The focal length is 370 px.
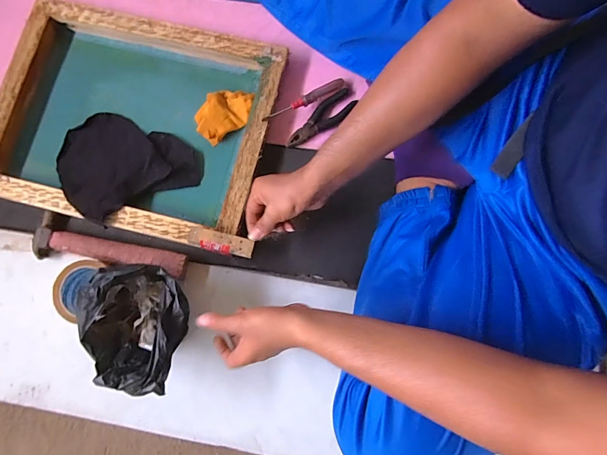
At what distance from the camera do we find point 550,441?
309 millimetres

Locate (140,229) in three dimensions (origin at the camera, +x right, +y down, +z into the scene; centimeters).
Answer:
(-26.8, 0.4, 57.6)

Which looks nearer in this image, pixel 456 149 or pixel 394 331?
pixel 394 331

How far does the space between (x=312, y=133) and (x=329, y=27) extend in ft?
0.55

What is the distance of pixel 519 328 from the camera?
0.45m

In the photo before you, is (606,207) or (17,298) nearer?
(606,207)

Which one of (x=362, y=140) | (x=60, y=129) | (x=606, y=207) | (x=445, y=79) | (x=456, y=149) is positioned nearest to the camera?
(x=606, y=207)

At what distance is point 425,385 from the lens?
36.7 cm

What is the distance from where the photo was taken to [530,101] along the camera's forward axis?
448mm

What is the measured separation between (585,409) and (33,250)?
715 millimetres

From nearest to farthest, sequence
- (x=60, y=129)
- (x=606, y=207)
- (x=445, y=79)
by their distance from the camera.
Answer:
(x=606, y=207)
(x=445, y=79)
(x=60, y=129)

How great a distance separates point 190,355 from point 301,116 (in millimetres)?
451

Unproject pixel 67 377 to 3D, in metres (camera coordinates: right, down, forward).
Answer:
(-0.383, 0.242, 0.558)

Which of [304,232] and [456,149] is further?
[304,232]

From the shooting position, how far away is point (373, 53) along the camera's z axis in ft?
1.89

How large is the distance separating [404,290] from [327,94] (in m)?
0.36

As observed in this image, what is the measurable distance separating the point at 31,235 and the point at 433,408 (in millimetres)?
656

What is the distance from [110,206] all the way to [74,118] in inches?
7.17

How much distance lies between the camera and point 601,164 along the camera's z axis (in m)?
0.36

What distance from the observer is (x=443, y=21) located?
1.304 ft

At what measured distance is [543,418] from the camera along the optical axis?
1.030ft

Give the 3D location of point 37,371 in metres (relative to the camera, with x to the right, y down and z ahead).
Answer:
(-0.430, 0.232, 0.553)

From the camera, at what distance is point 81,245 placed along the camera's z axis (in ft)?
1.87
